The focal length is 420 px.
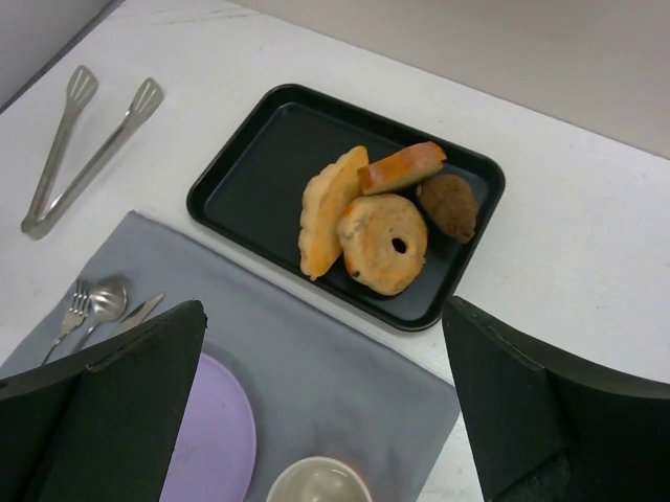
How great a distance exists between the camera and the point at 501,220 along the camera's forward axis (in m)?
0.49

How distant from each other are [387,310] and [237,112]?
0.36 meters

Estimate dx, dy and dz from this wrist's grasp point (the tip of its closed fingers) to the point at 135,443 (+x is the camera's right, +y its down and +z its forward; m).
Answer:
(-0.045, 0.028, -0.048)

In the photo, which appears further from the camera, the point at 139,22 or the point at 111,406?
the point at 139,22

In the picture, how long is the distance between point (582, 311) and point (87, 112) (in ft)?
2.35

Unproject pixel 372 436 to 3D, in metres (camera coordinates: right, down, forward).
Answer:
(0.034, 0.178, 0.403)

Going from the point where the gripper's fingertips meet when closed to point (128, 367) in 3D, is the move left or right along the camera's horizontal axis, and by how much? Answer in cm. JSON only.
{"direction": "left", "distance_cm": 4.5}

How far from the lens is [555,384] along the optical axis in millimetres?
70

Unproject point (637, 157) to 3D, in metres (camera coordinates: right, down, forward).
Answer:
(0.370, -0.119, 0.504)

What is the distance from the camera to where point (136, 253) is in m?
0.50

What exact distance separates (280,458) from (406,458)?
4.84 inches

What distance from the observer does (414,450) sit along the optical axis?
0.39 metres

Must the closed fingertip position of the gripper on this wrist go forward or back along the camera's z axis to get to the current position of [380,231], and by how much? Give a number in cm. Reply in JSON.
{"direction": "forward", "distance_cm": 28.1}

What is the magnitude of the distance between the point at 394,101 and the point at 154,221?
0.36 meters

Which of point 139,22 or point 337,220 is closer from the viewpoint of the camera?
point 337,220

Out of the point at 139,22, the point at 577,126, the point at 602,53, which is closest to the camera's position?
the point at 602,53

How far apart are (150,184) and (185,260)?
13.7cm

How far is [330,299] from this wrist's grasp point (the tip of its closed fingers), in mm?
317

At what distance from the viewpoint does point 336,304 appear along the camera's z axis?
18.16 inches

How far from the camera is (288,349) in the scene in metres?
0.44

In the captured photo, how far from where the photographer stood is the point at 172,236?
19.89 inches

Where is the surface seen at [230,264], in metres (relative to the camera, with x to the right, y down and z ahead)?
(-0.124, 0.012, 0.485)

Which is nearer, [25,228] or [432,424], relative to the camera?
[432,424]

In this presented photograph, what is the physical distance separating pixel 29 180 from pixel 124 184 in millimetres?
145

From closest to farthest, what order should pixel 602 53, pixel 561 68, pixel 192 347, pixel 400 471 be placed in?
1. pixel 192 347
2. pixel 400 471
3. pixel 602 53
4. pixel 561 68

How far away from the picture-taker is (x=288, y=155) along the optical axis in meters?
0.55

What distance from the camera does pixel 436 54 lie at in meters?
0.56
